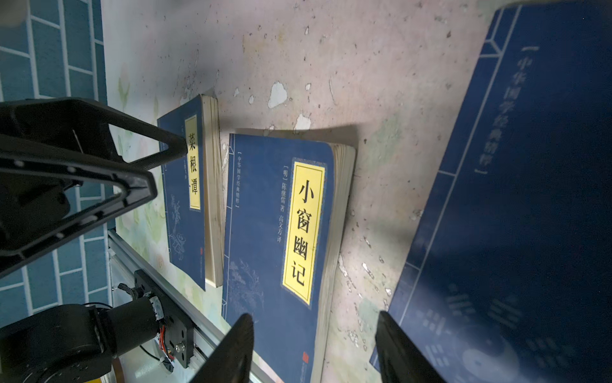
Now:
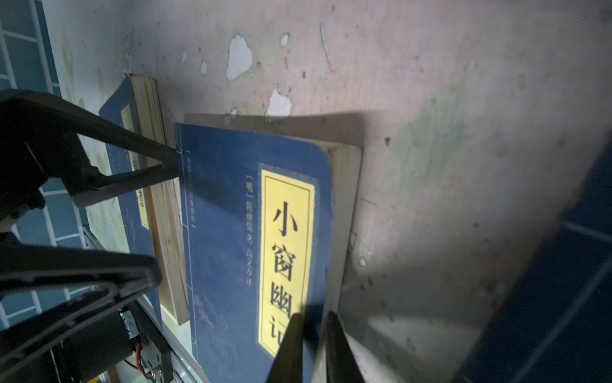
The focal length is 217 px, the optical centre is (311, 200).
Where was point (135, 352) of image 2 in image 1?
[159, 334]
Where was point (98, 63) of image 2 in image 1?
[157, 93]
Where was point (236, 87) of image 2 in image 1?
[274, 112]
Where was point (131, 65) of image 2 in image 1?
[189, 96]
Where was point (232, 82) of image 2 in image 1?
[271, 109]
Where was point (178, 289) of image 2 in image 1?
[218, 259]
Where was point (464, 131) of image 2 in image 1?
[400, 134]
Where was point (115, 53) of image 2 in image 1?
[175, 87]
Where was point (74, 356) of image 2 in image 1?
[113, 328]
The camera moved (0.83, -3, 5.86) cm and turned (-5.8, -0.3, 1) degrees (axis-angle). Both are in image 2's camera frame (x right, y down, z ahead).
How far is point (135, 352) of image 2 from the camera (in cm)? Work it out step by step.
Same point in image 1: (159, 334)
Lens distortion: small, but non-square pixels can throw off triangulation
Depth ≈ 29.1 cm
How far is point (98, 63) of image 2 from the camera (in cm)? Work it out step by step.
Same point in image 1: (157, 93)
Lens distortion: small, but non-square pixels can throw off triangulation
Depth ≈ 22.8 cm
